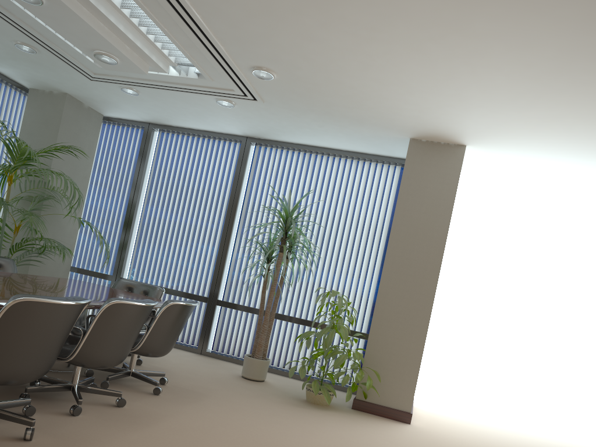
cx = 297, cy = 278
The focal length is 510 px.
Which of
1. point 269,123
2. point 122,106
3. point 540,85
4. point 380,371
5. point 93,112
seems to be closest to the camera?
point 540,85

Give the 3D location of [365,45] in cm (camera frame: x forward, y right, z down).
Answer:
(379, 50, -172)

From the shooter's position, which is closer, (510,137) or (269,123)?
(510,137)

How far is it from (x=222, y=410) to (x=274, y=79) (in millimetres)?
3059

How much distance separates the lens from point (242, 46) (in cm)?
425

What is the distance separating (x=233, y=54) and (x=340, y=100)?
1130 millimetres

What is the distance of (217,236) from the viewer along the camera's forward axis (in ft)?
23.5

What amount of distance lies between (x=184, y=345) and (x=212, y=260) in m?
1.23

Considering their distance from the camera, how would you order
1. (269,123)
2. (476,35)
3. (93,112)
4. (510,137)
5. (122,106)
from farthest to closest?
(93,112) > (122,106) > (269,123) > (510,137) > (476,35)

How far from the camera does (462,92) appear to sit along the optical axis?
423 cm

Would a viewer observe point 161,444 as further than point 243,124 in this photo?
No

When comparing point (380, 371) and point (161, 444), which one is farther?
point (380, 371)

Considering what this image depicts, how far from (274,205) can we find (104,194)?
2.67m

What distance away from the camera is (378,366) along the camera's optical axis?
5.58m

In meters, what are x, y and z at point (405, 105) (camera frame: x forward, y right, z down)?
(4.77, 1.00, -1.60)

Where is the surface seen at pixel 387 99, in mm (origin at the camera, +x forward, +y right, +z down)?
(4715, 826, -1638)

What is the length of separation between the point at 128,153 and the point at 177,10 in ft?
13.4

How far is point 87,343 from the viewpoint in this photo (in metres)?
3.53

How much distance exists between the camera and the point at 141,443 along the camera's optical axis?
330cm

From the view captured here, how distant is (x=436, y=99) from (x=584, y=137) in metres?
1.41

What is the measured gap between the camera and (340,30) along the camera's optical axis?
3.65 meters

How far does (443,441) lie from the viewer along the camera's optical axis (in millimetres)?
5030

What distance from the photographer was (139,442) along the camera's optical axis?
3.31 m
